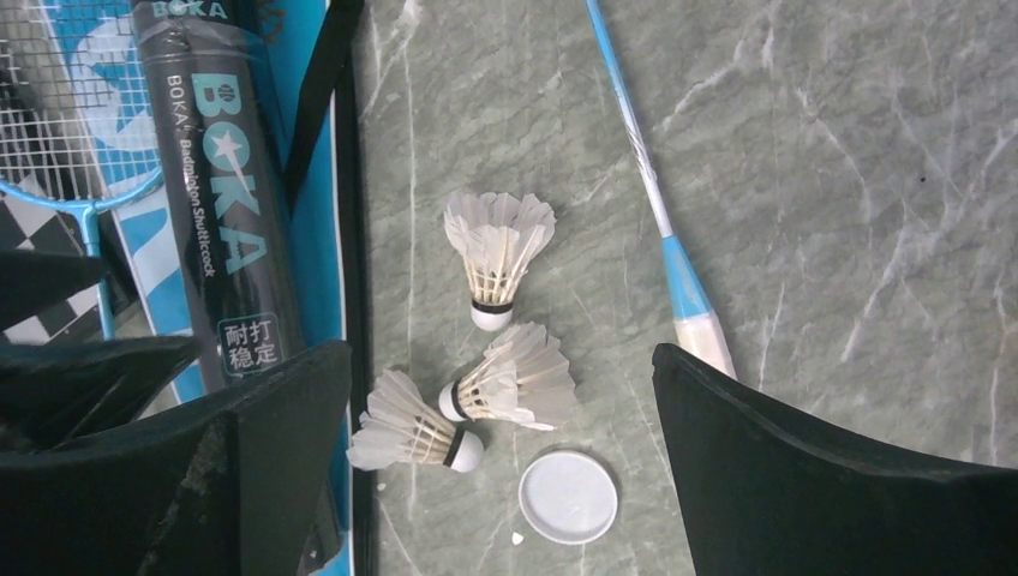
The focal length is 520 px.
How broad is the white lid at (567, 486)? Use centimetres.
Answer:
6.8 cm
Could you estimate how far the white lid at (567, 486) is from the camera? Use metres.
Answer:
0.354 m
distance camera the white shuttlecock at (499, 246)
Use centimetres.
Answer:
28.5 cm
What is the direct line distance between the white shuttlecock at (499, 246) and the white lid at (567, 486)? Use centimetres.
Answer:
17.8 cm
